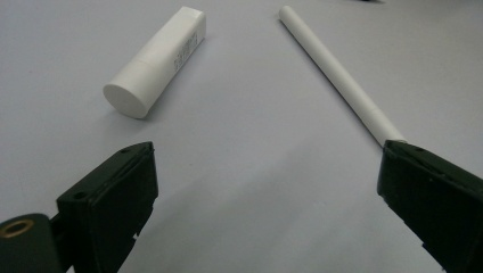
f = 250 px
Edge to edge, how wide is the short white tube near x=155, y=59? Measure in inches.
Roughly 0.9 in.

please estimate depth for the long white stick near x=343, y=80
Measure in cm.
Somewhere near 16.6 cm.

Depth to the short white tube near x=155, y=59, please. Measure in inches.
It's about 5.5 in away.

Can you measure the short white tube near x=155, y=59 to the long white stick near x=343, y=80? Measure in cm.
It comes to 12.1 cm.

